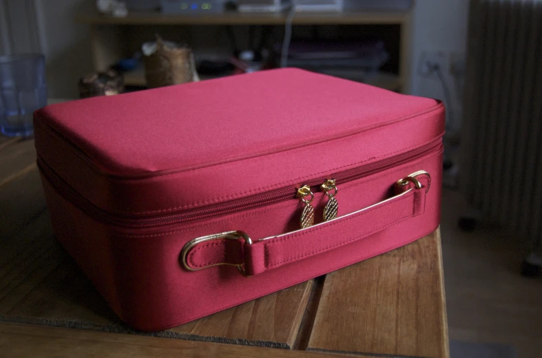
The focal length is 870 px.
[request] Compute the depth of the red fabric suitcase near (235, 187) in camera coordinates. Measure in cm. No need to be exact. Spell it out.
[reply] sixty-four centimetres
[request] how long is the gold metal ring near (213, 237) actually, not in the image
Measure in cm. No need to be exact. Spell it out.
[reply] five centimetres
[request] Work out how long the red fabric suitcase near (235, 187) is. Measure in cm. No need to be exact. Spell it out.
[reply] thirty centimetres
